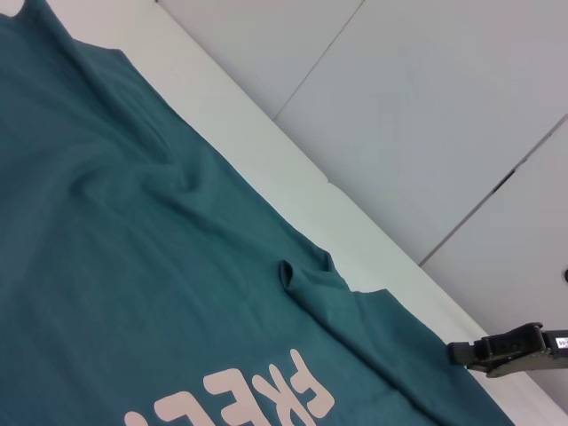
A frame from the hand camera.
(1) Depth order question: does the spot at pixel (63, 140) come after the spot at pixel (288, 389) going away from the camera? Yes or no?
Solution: yes
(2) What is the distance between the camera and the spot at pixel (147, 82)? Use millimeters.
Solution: 673
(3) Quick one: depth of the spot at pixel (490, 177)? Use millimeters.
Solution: 835
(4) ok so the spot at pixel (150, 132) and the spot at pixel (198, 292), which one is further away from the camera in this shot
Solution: spot at pixel (150, 132)
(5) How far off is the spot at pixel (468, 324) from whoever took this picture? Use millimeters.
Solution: 766
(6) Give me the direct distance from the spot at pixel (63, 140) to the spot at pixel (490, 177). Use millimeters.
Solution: 645
